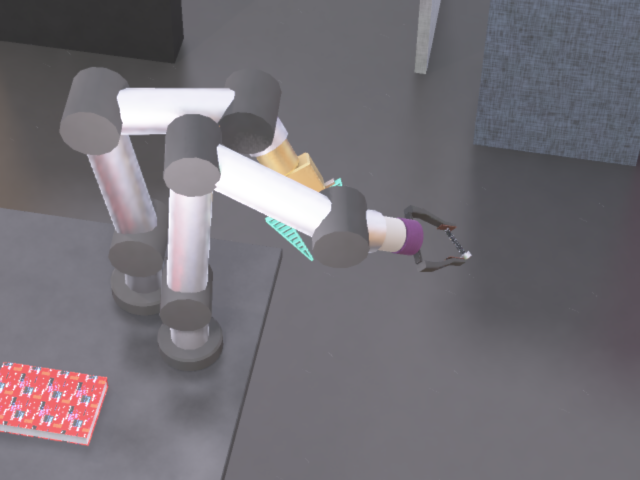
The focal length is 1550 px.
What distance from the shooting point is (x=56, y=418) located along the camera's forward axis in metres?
2.754

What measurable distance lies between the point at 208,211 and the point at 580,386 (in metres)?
1.576

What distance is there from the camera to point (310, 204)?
249.9cm

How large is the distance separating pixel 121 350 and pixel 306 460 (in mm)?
945

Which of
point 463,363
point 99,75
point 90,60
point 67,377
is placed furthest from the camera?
point 90,60

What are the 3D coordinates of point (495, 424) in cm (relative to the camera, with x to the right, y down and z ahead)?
(42.8, 44.9, 378.5)

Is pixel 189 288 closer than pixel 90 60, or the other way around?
pixel 189 288

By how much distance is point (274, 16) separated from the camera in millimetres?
4780

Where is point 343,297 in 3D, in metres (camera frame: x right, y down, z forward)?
(0.061, 0.150, 4.044)

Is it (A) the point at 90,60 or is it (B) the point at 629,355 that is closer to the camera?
(B) the point at 629,355

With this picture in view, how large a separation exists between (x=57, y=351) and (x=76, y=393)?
12.6 cm

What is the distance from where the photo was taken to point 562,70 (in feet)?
13.631

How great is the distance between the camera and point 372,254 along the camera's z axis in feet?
13.594

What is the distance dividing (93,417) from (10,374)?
185mm

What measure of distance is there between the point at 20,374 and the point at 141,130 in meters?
0.522

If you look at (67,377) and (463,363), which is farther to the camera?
(463,363)

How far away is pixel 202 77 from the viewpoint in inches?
180.87

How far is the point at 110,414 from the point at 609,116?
6.483 feet

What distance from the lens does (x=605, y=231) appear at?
4207 millimetres

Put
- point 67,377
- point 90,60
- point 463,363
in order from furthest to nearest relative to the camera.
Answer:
1. point 90,60
2. point 463,363
3. point 67,377

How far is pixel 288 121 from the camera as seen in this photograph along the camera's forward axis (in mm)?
4475

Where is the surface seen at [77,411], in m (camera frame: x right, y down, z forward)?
(-0.431, 0.305, 2.764)

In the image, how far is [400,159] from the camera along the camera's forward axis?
4379 millimetres
